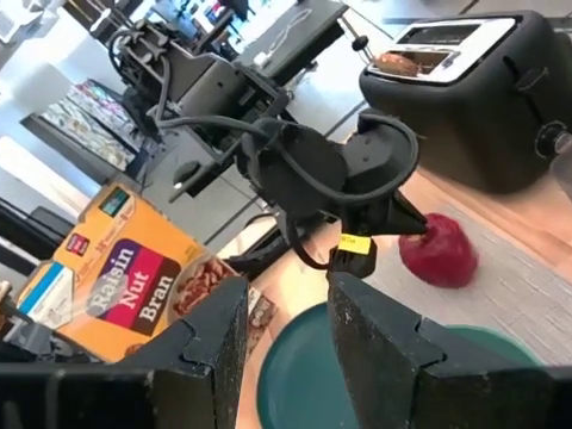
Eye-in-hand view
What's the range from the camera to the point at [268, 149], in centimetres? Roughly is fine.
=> 28 cm
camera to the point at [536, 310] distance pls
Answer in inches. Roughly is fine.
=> 16 in
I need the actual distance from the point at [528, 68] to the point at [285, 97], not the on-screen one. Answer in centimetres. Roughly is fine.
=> 26 cm
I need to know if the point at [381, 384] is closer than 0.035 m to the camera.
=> no
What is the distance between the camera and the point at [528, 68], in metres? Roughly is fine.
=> 0.41 m
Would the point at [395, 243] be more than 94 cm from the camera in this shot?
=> no
